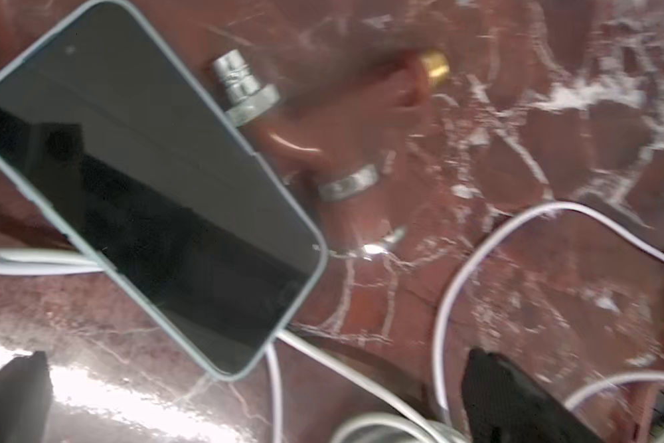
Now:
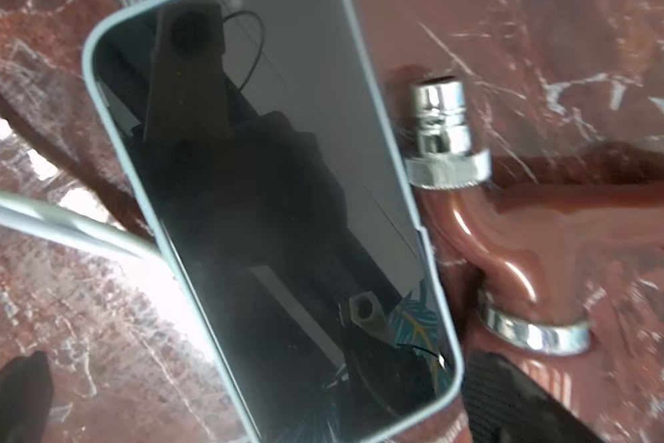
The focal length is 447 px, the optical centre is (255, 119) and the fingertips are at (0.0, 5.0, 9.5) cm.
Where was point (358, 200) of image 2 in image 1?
[208, 153]
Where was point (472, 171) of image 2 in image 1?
[265, 99]
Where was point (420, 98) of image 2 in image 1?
[218, 68]
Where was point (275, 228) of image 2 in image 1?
[161, 195]
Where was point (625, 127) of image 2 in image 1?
[356, 43]
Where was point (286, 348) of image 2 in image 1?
[200, 282]
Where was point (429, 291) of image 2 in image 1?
[282, 199]
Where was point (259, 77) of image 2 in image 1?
[104, 93]
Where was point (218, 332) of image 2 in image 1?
[148, 295]
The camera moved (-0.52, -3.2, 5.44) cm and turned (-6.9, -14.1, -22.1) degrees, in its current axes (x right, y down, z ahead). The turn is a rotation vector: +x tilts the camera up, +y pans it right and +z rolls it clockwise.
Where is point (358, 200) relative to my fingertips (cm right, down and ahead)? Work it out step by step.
In image 1: (208, 153)
Lens distortion: small
Corrected for the turn = (208, 153) rotated by (6.9, 14.1, 22.1) degrees = (317, 101)
Disparity in y = 101 - 200 = -99 px
Pixels from centre = 101 - 119 = -18 px
Depth = (focal length * move down - pixels from centre * move ahead) / disparity = (447 * (-3.2) - (-18) * 5.44) / (-99) = (-1430.4 - (-97.92)) / (-99) = -1332.48 / (-99) = 13.5 cm
Right of the camera = (x - centre x) * depth / focal length = (358 - 255) * 13.5 / 447 = 3.1 cm
Down from the camera = (y - centre y) * depth / focal length = (200 - 119) * 13.5 / 447 = 2.4 cm
Offset = (right, down, depth) - fingertips = (3.1, 2.4, 13.5) - (0.0, 5.0, 9.5) = (3.1, -2.6, 4.0) cm
Between the fingers? no
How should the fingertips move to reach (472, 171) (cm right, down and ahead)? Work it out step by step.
In image 1: (265, 99)
Lens distortion: small
Corrected for the turn = (265, 99) rotated by (6.9, 14.1, 22.1) degrees = (394, 71)
Disparity in y = 71 - 171 = -100 px
Pixels from centre = 71 - 119 = -48 px
Depth = (focal length * move down - pixels from centre * move ahead) / disparity = (447 * (-3.2) - (-48) * 5.44) / (-100) = (-1430.4 - (-261.12)) / (-100) = -1169.28 / (-100) = 11.7 cm
Right of the camera = (x - centre x) * depth / focal length = (472 - 255) * 11.7 / 447 = 5.7 cm
Down from the camera = (y - centre y) * depth / focal length = (171 - 119) * 11.7 / 447 = 1.4 cm
Offset = (right, down, depth) - fingertips = (5.7, 1.4, 11.7) - (0.0, 5.0, 9.5) = (5.7, -3.6, 2.2) cm
Between the fingers? no
